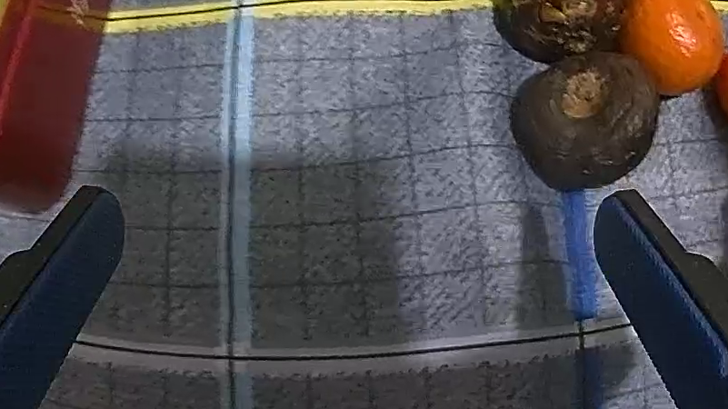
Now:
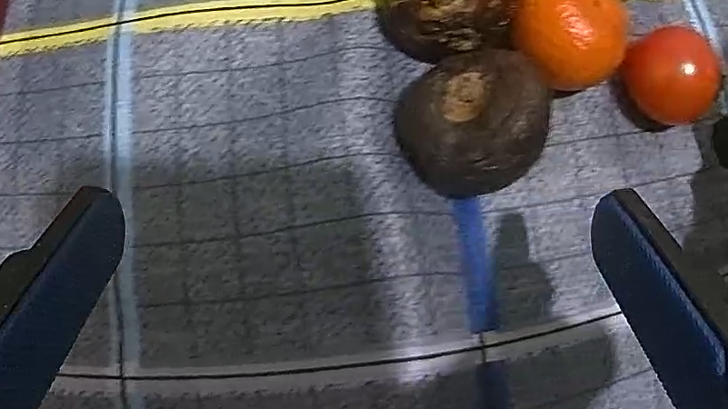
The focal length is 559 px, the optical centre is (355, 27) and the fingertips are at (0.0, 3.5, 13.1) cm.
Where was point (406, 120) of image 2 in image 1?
[525, 115]
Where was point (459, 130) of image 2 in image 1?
[578, 126]
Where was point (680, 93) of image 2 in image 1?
out of view
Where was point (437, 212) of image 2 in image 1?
[548, 203]
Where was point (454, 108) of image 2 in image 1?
[574, 105]
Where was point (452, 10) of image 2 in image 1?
[575, 13]
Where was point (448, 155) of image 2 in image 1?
[567, 149]
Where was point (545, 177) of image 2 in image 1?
[643, 176]
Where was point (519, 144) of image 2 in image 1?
[633, 141]
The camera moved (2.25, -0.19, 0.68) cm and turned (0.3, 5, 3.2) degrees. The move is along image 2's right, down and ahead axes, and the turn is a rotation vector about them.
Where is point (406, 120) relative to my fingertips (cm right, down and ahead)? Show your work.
Same point in image 1: (525, 115)
Lens distortion: too large to triangulate
Estimated depth ≈ 14.9 cm
Right of the camera = (x - centre x) * depth / focal length = (406 - 355) * 14.9 / 559 = 1.4 cm
Down from the camera = (y - centre y) * depth / focal length = (120 - 27) * 14.9 / 559 = 2.5 cm
Offset = (right, down, depth) - fingertips = (1.4, 2.5, 14.9) - (0.0, 3.5, 13.1) = (1.4, -1.0, 1.8) cm
If I closed now, would that point be between the fingertips? no
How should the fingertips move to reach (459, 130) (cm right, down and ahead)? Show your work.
Same point in image 1: (578, 126)
Lens distortion: too large to triangulate
Estimated depth ≈ 13.8 cm
Right of the camera = (x - centre x) * depth / focal length = (459 - 355) * 13.8 / 559 = 2.6 cm
Down from the camera = (y - centre y) * depth / focal length = (130 - 27) * 13.8 / 559 = 2.5 cm
Offset = (right, down, depth) - fingertips = (2.6, 2.5, 13.8) - (0.0, 3.5, 13.1) = (2.6, -1.0, 0.7) cm
If I closed now, would that point be between the fingertips? maybe
